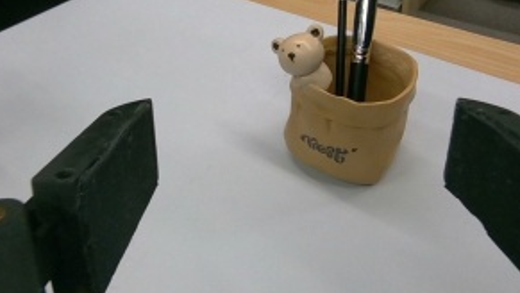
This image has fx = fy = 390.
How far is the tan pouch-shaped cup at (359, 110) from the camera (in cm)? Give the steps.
True size: about 7.1 cm
Opposite edges: (292, 91), (404, 123)
Apparent size = sqrt((404 - 292)^2 + (123 - 91)^2) = 116 px
Depth = focal length * true size / apparent size = 390 * 7.1 / 116 = 23.9 cm
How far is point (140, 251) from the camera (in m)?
0.243
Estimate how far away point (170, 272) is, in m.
0.231
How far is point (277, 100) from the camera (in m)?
0.341
